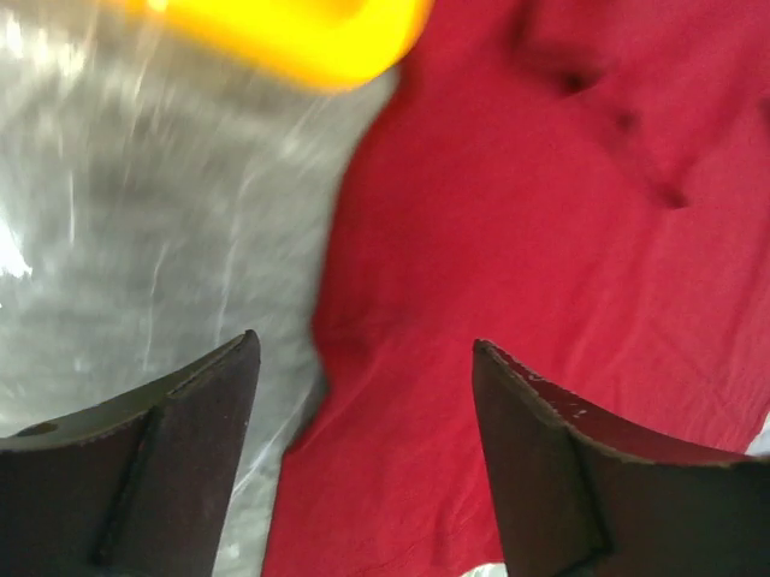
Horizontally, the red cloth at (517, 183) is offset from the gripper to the right.
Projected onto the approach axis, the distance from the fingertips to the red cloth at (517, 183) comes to 9.4 cm.
